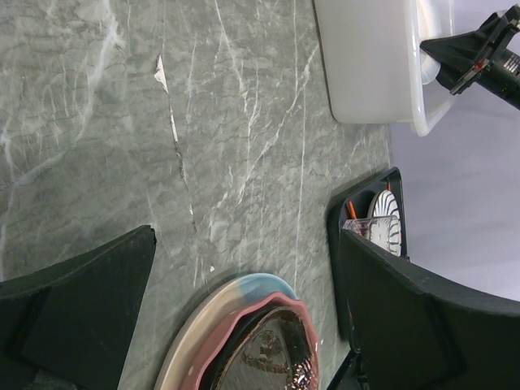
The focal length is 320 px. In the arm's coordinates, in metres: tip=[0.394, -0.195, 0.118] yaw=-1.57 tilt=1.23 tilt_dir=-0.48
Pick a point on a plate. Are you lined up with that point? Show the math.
Plate: pixel (246, 290)
Going straight down, the gripper lands at: (127, 232)
Offset right in the picture ≈ 0.116 m
Offset up in the picture ≈ -0.053 m
Picture right, in the arm's axes = (cos(yaw), sin(yaw)) = (cos(-1.57), sin(-1.57)) = (0.001, -1.000)
Picture up, in the arm's axes = (-sin(yaw), cos(yaw)) = (1.000, 0.001)
Move = offset right × picture right + offset up × picture up = 0.116 × (0.001, -1.000) + (-0.053) × (1.000, 0.001) = (-0.053, -0.116) m
Goal = tip + move = (0.394, -0.195) + (-0.053, -0.116) = (0.341, -0.311) m
Distance to move = √((-0.053)² + (-0.116)²) = 0.128 m
Lined up (within 0.02 m)? 0.128 ≥ 0.02, so no
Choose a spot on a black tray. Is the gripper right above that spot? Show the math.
Black tray: pixel (335, 214)
Going straight down, the gripper lands at: (127, 232)
Offset right in the picture ≈ 0.299 m
Offset up in the picture ≈ 0.026 m
Picture right, in the arm's axes = (cos(yaw), sin(yaw)) = (cos(-1.57), sin(-1.57)) = (0.001, -1.000)
Picture up, in the arm's axes = (-sin(yaw), cos(yaw)) = (1.000, 0.001)
Move = offset right × picture right + offset up × picture up = 0.299 × (0.001, -1.000) + 0.026 × (1.000, 0.001) = (0.026, -0.299) m
Goal = tip + move = (0.394, -0.195) + (0.026, -0.299) = (0.420, -0.494) m
Distance to move = √(0.026² + (-0.299)²) = 0.300 m
Lined up (within 0.02 m)? 0.300 ≥ 0.02, so no
